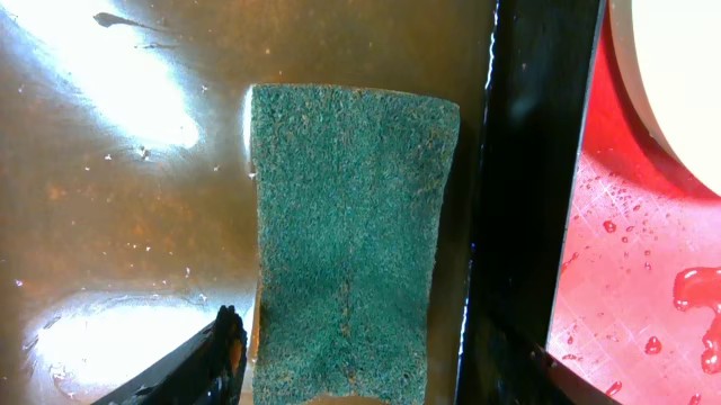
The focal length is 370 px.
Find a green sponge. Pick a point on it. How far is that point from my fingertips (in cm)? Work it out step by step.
Where the fingertips would meet: pixel (357, 332), depth ≈ 9.5 cm
Green sponge: pixel (354, 145), depth ≈ 9.0 cm
Ahead = object depth - fingertip depth = 9.0 - 9.5 = -0.5 cm
Right of the fingertips ≈ -0.1 cm
Down from the fingertips ≈ -4.8 cm
Total distance = √(ahead² + right² + down²) = √((-0.5)² + (-0.1)² + (-4.8)²) = 4.8 cm
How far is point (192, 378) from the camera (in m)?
0.07
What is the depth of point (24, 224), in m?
0.11
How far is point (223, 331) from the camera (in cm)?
8.2
